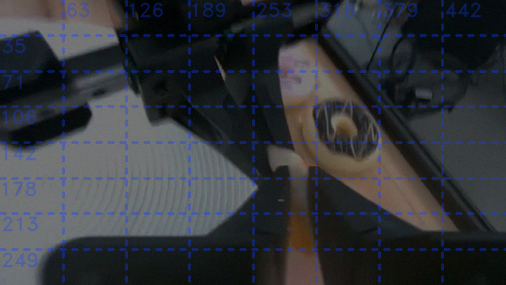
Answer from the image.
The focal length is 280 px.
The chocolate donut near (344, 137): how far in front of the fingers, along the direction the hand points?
~6.0 inches

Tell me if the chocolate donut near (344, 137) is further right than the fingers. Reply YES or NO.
YES

